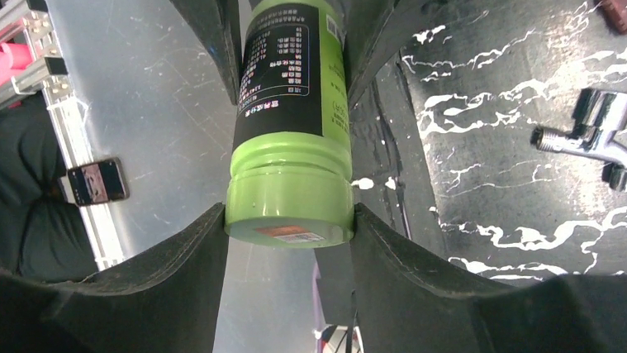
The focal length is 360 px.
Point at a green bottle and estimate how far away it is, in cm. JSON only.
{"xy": [289, 208], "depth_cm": 11.8}
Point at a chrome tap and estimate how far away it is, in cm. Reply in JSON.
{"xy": [605, 108], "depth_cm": 27.7}
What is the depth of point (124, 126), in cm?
57.1
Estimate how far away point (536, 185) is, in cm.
33.2
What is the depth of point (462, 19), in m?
0.331
